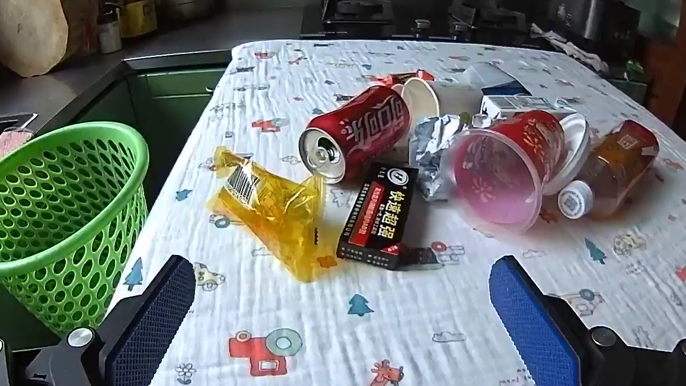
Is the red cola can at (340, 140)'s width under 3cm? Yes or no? no
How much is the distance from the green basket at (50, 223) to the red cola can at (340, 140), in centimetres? approx. 45.8cm
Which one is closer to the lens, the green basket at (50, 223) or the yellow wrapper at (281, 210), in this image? the yellow wrapper
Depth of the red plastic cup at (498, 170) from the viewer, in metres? approx. 0.325m
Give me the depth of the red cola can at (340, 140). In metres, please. approx. 0.305m
